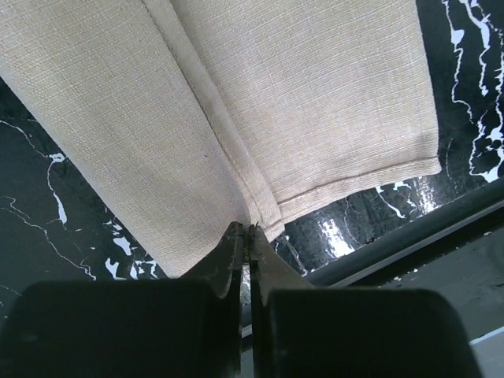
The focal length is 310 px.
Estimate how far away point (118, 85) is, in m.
0.13
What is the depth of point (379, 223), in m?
0.20
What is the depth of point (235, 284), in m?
0.08
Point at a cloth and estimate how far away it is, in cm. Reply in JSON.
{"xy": [205, 114], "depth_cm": 15.1}
